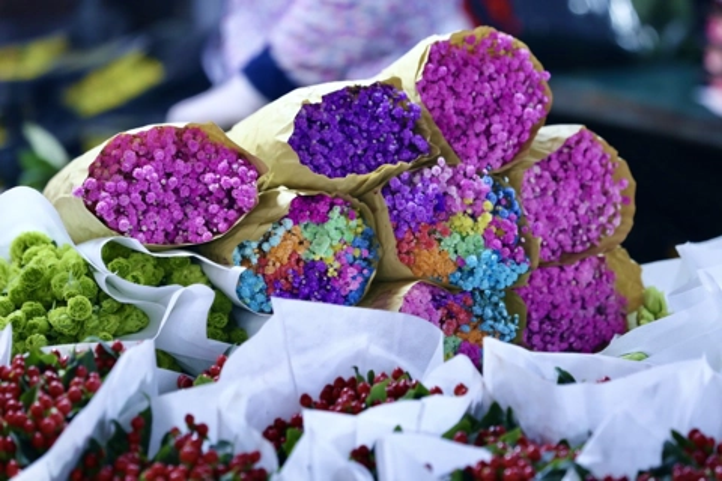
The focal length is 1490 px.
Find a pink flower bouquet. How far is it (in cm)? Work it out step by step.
Location: (158, 187)
Endpoints: (45, 196), (265, 176)
Size in the image = sqrt((265 - 45)**2 + (196 - 176)**2) = 221 px
Physical size ~ 22.9 cm
Depth = focal length * physical size / size in the image = 1490 * 22.9 / 221 = 154.4 cm
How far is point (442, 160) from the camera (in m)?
1.62
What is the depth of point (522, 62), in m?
1.66
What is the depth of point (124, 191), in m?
1.54
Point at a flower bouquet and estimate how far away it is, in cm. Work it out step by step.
Location: (343, 136)
Endpoints: (232, 139), (439, 133)
Size in the image = sqrt((439 - 232)**2 + (139 - 133)**2) = 207 px
Physical size ~ 22.1 cm
Depth = focal length * physical size / size in the image = 1490 * 22.1 / 207 = 159.1 cm
